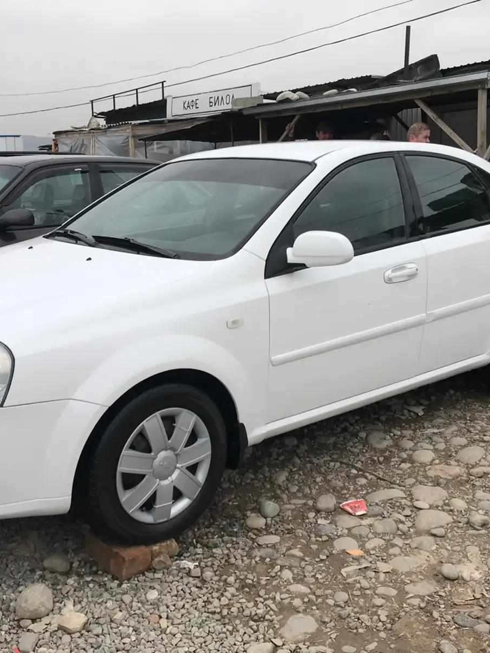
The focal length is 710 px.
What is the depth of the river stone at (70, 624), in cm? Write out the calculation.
Edge pixels: (57, 621), (87, 621)
Real size ≈ 10.6 cm
Size in the image = 87 − 57 = 30 px
Depth = focal length × real size / size in the image = 710 × 10.6 / 30 = 250.9 cm
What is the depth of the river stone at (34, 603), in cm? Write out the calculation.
Edge pixels: (15, 603), (53, 603)
Real size ≈ 13.9 cm
Size in the image = 53 − 15 = 38 px
Depth = focal length × real size / size in the image = 710 × 13.9 / 38 = 259.7 cm
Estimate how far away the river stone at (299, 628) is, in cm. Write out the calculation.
Edge pixels: (281, 628), (317, 628)
Real size ≈ 12.7 cm
Size in the image = 317 − 281 = 36 px
Depth = focal length × real size / size in the image = 710 × 12.7 / 36 = 250.5 cm
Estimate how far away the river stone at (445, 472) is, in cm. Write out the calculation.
Edge pixels: (427, 469), (464, 473)
Real size ≈ 18.7 cm
Size in the image = √((464 − 427)² + (473 − 469)²) = 37 px
Depth = focal length × real size / size in the image = 710 × 18.7 / 37 = 358.8 cm
